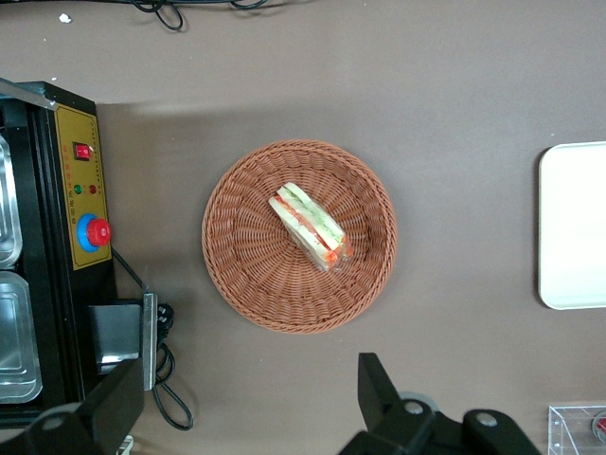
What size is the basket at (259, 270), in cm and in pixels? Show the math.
Actual size ~ 29.1 cm
Opposite edges: (202, 236), (396, 236)
Apparent size = 396 - 202 = 194 px
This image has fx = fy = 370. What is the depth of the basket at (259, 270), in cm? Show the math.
Distance from the camera = focal length * actual size / apparent size = 370 * 29.1 / 194 = 55.5 cm
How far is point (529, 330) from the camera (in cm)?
60.8
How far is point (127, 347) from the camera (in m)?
0.57
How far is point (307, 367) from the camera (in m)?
0.63
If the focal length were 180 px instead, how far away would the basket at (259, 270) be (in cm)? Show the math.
Distance from the camera = focal length * actual size / apparent size = 180 * 29.1 / 194 = 27.0 cm
